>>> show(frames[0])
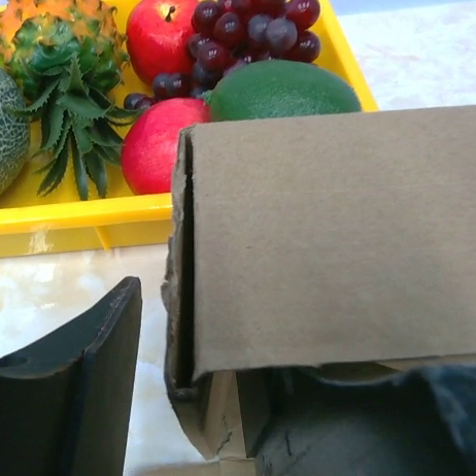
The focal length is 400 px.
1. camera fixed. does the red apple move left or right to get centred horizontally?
right
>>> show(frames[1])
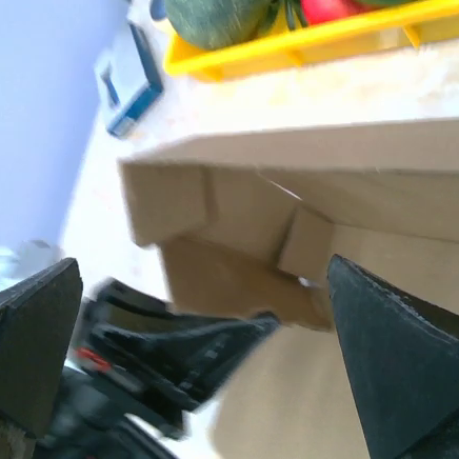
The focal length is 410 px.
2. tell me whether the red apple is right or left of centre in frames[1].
right
